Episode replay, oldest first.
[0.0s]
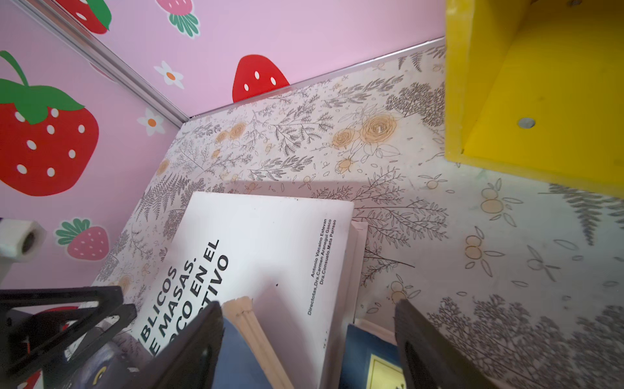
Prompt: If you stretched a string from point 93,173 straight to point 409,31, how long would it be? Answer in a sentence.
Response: Point 93,173 and point 409,31 sit about 62.7 centimetres from each other.

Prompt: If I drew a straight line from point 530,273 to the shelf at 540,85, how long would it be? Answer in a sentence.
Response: The straight-line distance between point 530,273 and the shelf at 540,85 is 14.4 centimetres.

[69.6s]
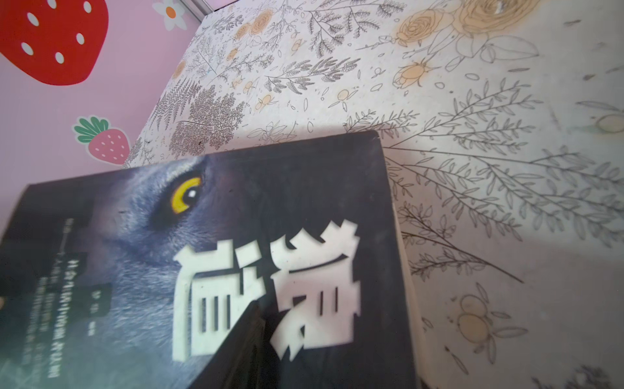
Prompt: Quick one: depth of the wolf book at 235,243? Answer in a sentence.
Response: The wolf book at 235,243 has a depth from the camera of 11.1 centimetres.

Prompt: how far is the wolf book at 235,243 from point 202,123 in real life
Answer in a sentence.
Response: From point 202,123 to the wolf book at 235,243 it is 22.5 centimetres.

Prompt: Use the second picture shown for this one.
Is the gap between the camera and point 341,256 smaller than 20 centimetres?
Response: yep

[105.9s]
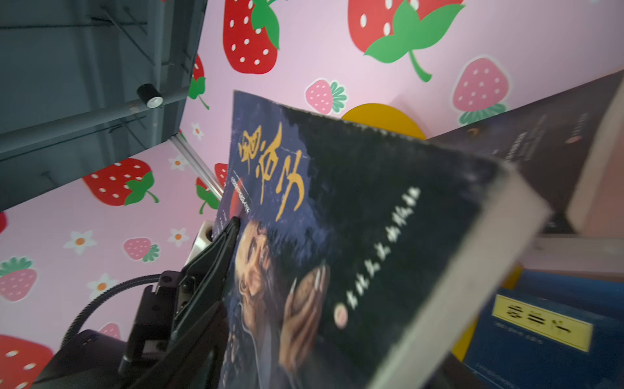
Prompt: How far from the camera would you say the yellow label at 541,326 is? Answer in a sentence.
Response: The distance between the lens and the yellow label at 541,326 is 27.8 centimetres.

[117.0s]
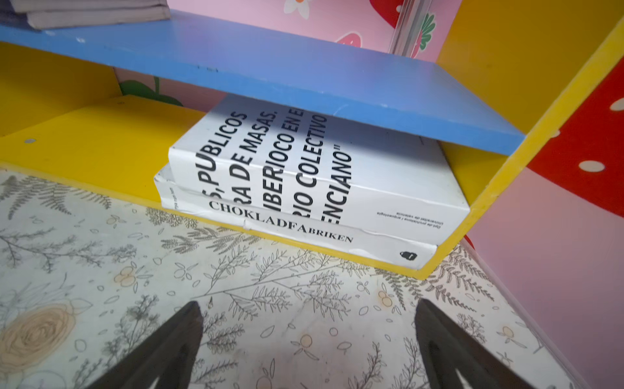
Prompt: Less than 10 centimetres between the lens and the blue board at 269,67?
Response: nope

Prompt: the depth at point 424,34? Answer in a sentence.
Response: From the lens, point 424,34 is about 38.7 centimetres away.

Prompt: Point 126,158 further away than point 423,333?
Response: yep

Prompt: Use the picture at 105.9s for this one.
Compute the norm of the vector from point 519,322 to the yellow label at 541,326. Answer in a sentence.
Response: The distance from point 519,322 to the yellow label at 541,326 is 2.2 centimetres.

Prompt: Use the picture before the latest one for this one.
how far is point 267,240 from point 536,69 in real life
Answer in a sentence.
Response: As the crow flies, point 536,69 to point 267,240 is 38.7 centimetres.

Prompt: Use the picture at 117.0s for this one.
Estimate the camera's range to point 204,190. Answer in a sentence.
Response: Point 204,190 has a depth from the camera of 17.7 centimetres.

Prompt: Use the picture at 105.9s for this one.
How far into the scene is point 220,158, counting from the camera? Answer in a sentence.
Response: Seen from the camera, point 220,158 lies at a depth of 78.1 centimetres.

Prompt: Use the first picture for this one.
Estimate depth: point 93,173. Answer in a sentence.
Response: In camera coordinates, point 93,173 has a depth of 45.0 centimetres.

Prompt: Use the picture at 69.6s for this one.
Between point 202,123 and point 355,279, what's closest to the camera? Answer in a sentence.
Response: Looking at point 202,123 and point 355,279, the camera sits closer to point 355,279.

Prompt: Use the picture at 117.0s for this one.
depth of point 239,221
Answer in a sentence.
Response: The photo places point 239,221 at a depth of 20.7 centimetres.

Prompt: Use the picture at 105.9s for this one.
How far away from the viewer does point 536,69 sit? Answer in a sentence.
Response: Point 536,69 has a depth from the camera of 27.6 centimetres.

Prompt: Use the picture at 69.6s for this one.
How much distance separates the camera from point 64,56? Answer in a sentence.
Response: Judging by eye, point 64,56 is 36.5 centimetres from the camera.

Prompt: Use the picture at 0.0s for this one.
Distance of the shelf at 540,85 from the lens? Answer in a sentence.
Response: The depth of the shelf at 540,85 is 17.8 centimetres.

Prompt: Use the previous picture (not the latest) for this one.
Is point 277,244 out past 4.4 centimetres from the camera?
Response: yep

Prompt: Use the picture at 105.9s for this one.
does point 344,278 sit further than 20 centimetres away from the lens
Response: nope

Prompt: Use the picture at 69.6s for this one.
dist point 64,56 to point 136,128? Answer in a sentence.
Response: The segment joining point 64,56 and point 136,128 has a length of 14.0 centimetres.

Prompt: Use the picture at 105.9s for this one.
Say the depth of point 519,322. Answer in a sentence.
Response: In camera coordinates, point 519,322 has a depth of 29.6 centimetres.

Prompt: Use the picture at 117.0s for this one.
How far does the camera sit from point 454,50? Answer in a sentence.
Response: The distance between the camera and point 454,50 comes out to 22.7 centimetres.

